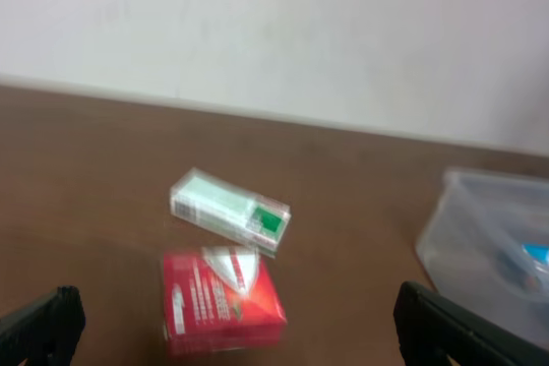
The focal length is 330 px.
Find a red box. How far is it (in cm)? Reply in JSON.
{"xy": [225, 314], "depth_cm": 23.2}
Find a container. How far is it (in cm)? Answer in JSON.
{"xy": [503, 298], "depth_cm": 25.5}
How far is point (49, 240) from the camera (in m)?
0.309
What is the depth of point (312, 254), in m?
0.343
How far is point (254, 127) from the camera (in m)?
0.579
